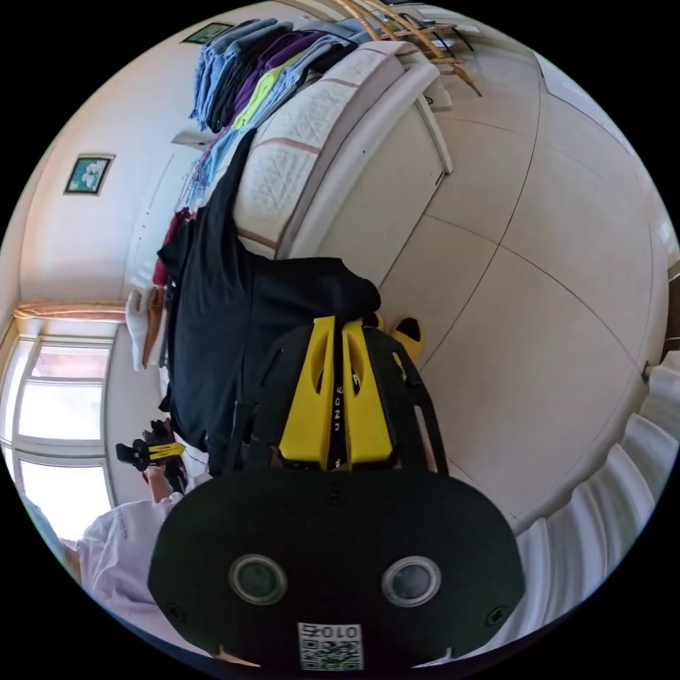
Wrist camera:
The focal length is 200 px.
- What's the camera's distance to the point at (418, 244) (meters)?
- 0.647 m
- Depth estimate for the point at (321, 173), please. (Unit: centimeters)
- 25.6 cm
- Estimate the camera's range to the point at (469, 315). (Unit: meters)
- 0.546 m
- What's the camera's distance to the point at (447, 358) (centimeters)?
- 58.3 cm
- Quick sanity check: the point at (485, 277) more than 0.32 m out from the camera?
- yes
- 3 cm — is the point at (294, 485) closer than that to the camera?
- no
